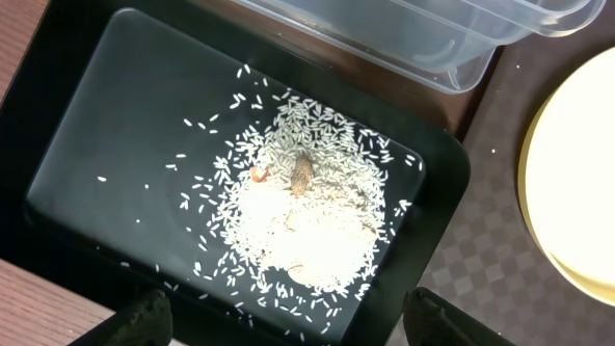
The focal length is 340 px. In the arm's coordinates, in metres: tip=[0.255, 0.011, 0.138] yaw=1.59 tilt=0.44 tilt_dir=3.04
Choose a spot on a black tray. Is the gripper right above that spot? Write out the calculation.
Black tray: pixel (59, 255)
Spot straight below the gripper: (271, 231)
Error right in the image ~ -0.145 m
Error up in the image ~ -0.017 m
Image right, in the arm's axes = (cos(yaw), sin(yaw)) = (cos(1.59), sin(1.59)) = (-0.019, 1.000)
Image up, in the arm's axes = (-sin(yaw), cos(yaw)) = (-1.000, -0.019)
Move = error right * image right + error up * image up = -0.145 * (-0.019, 1.000) + (-0.017) * (-1.000, -0.019) = (0.020, -0.145) m
New position = tip + move = (0.255, 0.011) + (0.020, -0.145) = (0.275, -0.134) m
Length of the move = sqrt(0.020**2 + (-0.145)**2) = 0.146 m
Lined up (within 0.02 m)? 0.146 >= 0.02, so no
